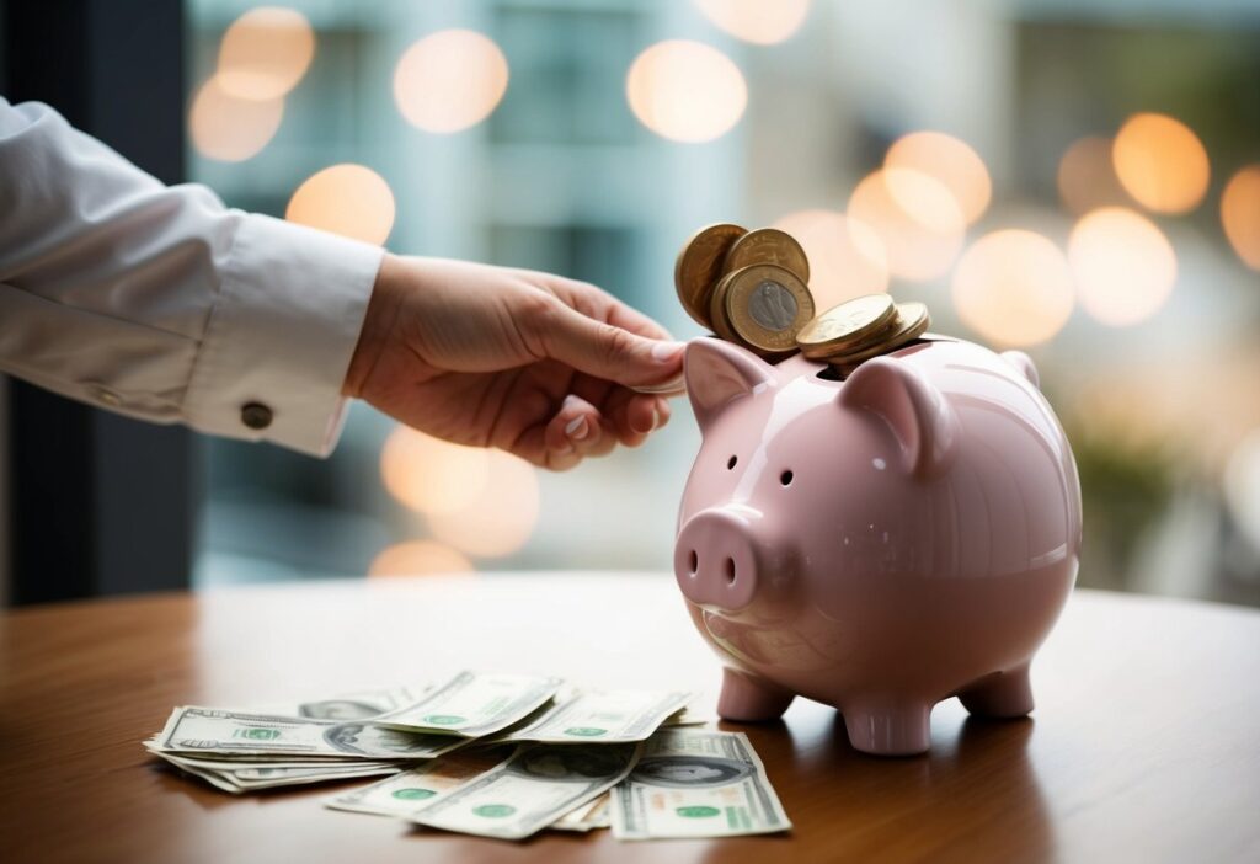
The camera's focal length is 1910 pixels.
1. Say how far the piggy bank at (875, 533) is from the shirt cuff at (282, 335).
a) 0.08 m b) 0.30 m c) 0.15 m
b
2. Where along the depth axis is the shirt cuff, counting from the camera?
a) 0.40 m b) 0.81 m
b
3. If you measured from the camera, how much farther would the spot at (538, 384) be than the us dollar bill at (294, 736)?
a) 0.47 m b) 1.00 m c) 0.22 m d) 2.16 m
c
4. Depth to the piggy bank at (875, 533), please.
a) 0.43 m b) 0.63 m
b
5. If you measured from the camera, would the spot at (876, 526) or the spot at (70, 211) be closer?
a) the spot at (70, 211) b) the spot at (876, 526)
b
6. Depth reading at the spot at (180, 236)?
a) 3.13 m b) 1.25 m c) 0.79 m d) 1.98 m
c
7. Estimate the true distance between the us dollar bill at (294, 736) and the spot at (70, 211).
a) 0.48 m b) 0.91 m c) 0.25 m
c
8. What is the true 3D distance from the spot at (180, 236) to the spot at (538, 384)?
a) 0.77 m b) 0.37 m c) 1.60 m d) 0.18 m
d
